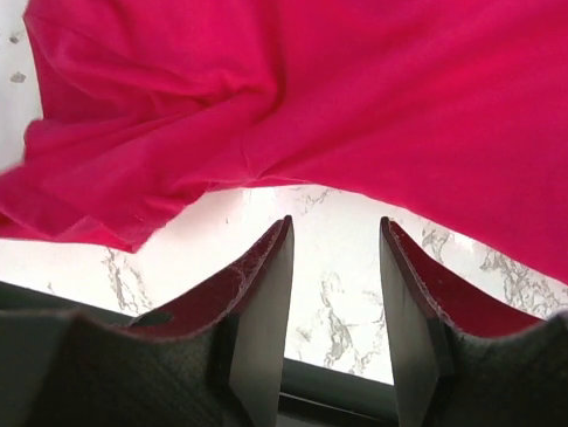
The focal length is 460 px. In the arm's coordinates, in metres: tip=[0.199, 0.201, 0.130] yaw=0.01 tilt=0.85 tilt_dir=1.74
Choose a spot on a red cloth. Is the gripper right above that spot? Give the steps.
Red cloth: at (486, 59)
Spot straight below the gripper: (370, 199)
Offset right in the image ≈ 0.063 m
Offset up in the image ≈ 0.075 m
Image right, in the arm's axes = (cos(yaw), sin(yaw)) = (cos(0.01), sin(0.01)) = (1.000, 0.010)
Image up, in the arm's axes = (-sin(yaw), cos(yaw)) = (-0.010, 1.000)
Move = offset right × image right + offset up × image up = 0.063 × (1.000, 0.010) + 0.075 × (-0.010, 1.000) = (0.062, 0.076) m
Target = tip + move = (0.199, 0.201) + (0.062, 0.076) = (0.261, 0.277) m
Distance to move = √(0.062² + 0.076²) = 0.098 m
Lined up (within 0.02 m)? 0.098 ≥ 0.02, so no
